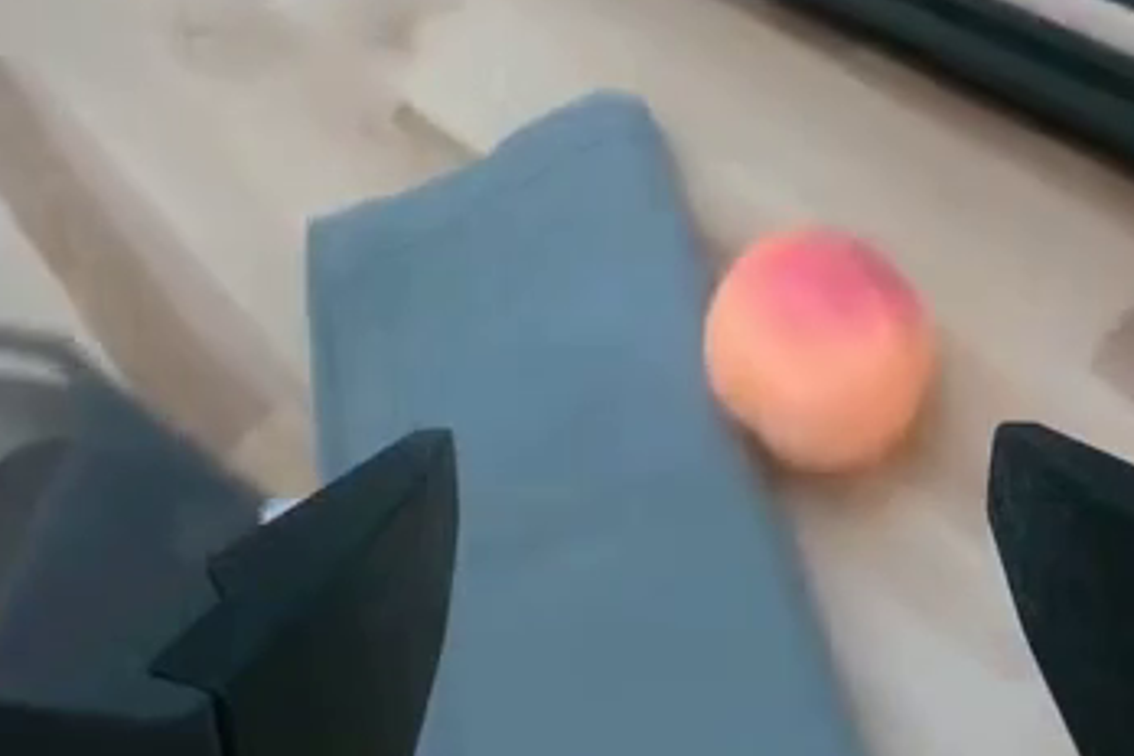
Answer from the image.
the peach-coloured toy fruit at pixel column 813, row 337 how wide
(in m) 0.052 m.
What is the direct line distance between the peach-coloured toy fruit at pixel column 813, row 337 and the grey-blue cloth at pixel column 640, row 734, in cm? 9.3 cm.
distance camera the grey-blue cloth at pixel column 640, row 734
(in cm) 22.7 cm.
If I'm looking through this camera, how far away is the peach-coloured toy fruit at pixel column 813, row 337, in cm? 22.6 cm.
